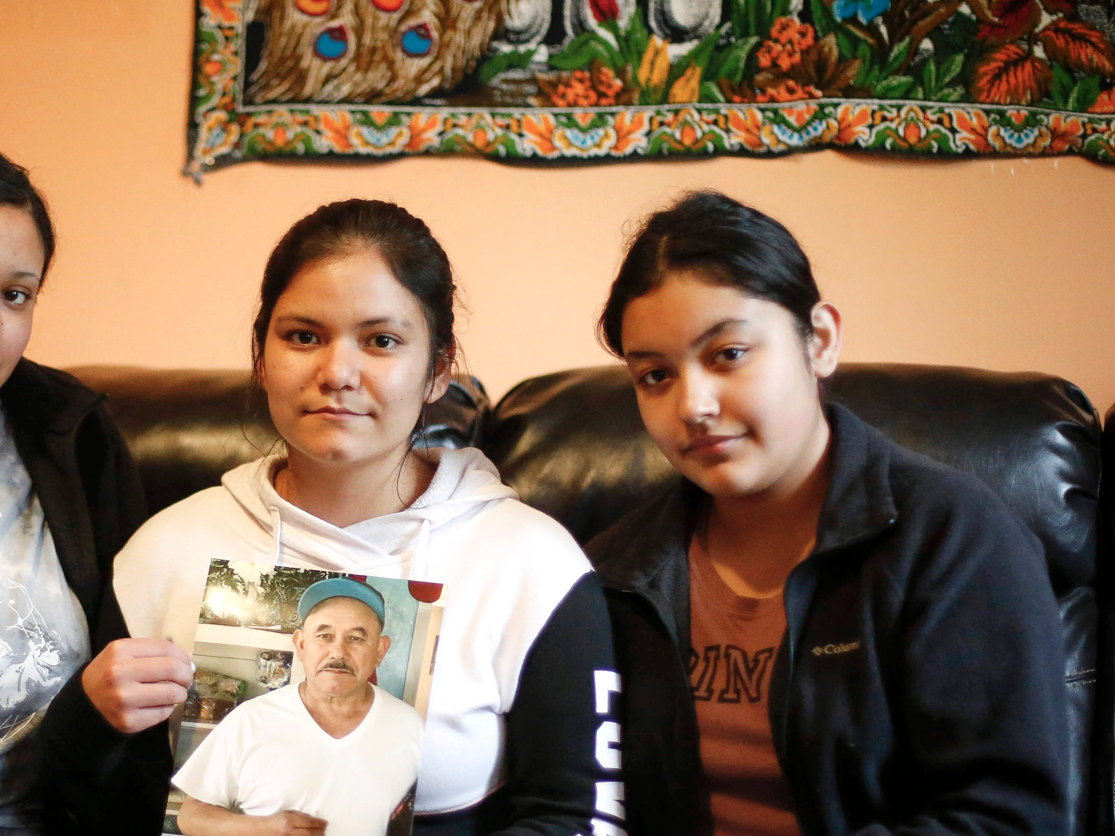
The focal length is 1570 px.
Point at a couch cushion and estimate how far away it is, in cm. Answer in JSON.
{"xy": [909, 404], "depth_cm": 178.4}
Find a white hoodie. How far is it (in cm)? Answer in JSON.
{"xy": [410, 545], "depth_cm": 157.3}
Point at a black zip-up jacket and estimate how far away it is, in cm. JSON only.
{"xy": [894, 742], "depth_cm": 139.3}
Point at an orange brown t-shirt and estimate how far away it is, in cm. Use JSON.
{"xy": [741, 739], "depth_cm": 149.3}
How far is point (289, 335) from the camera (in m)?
1.558
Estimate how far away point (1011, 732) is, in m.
1.306
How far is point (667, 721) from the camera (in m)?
1.509
